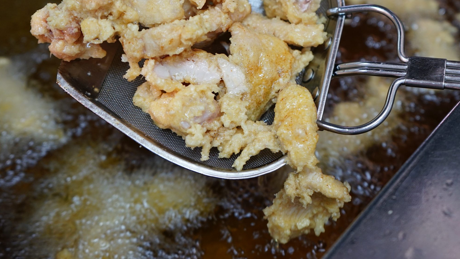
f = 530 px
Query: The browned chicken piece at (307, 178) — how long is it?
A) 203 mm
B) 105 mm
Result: B
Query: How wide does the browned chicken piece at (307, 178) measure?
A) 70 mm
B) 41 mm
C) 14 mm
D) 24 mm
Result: B
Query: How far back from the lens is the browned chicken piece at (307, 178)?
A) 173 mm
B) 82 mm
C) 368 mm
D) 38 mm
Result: C
